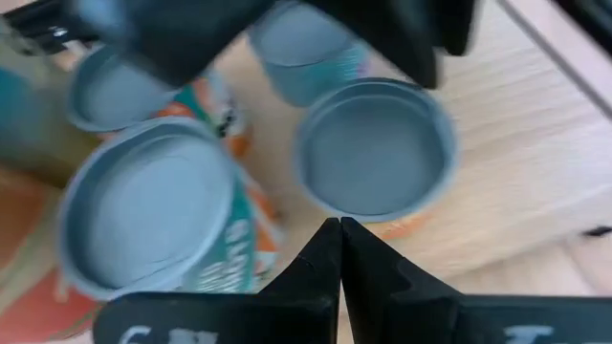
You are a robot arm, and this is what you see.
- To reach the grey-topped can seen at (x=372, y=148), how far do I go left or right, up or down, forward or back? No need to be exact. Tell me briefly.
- Approximately 16 mm to the right, 22 mm up and 28 mm forward.
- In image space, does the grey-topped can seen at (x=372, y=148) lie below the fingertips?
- No.
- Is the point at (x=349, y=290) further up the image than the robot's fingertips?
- No.
